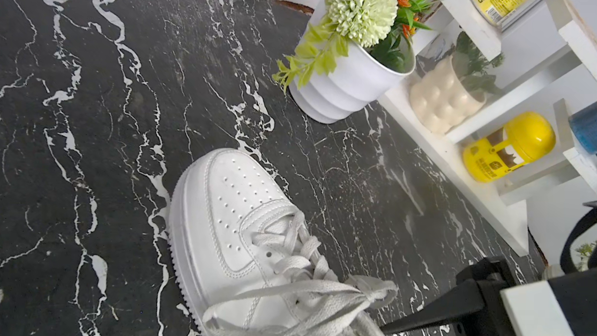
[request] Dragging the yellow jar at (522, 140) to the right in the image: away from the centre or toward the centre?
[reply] away from the centre
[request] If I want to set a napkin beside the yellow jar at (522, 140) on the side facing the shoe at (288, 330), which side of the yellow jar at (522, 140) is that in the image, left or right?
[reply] left
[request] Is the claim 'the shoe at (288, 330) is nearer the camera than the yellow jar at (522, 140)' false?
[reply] no
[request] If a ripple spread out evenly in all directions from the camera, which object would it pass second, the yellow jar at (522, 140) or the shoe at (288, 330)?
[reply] the yellow jar
